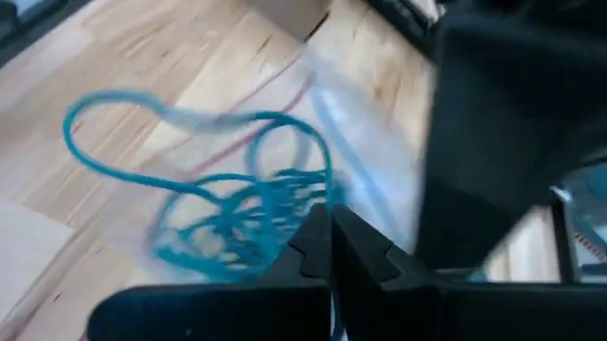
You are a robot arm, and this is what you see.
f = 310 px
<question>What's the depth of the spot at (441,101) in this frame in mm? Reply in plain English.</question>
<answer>I'd say 90 mm.</answer>
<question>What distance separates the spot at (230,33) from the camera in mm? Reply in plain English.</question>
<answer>That's 316 mm.</answer>
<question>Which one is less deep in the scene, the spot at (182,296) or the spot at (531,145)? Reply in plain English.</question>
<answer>Pretty sure it's the spot at (182,296).</answer>
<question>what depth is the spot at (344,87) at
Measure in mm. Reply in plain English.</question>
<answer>Its depth is about 386 mm.</answer>
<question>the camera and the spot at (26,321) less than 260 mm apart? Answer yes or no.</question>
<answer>yes</answer>
